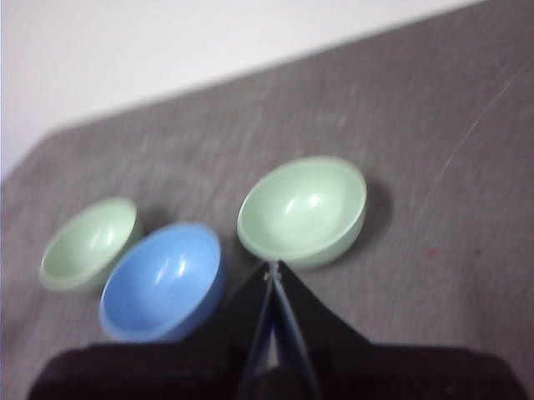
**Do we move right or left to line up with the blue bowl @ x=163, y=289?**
left

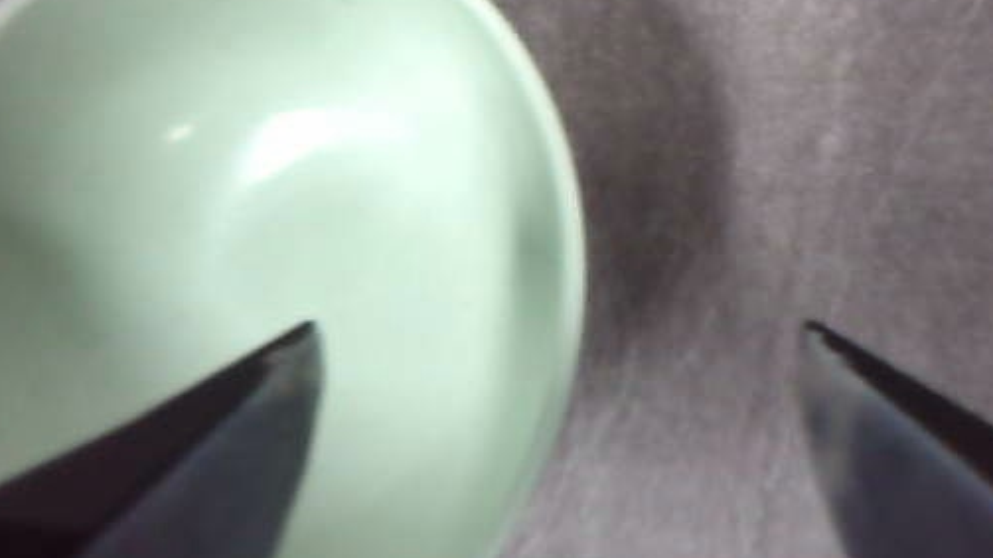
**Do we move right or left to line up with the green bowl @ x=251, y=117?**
left

